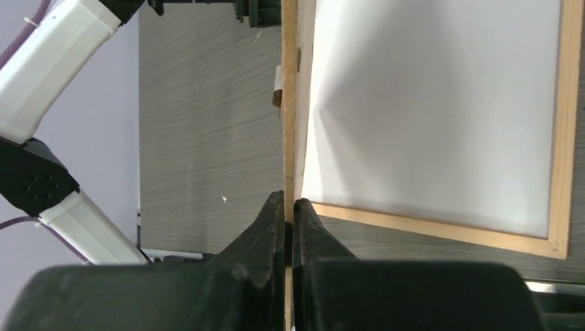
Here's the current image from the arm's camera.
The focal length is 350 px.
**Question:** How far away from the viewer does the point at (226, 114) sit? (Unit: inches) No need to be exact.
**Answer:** 25 inches

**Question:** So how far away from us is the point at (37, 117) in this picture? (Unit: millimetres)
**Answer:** 386 millimetres

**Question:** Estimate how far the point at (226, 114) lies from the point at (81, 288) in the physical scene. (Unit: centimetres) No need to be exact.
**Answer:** 63 centimetres

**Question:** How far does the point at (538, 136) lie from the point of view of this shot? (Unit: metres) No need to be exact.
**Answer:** 0.33 metres

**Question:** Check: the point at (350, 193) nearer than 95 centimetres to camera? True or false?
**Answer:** True

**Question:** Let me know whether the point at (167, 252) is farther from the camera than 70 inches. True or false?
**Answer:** False

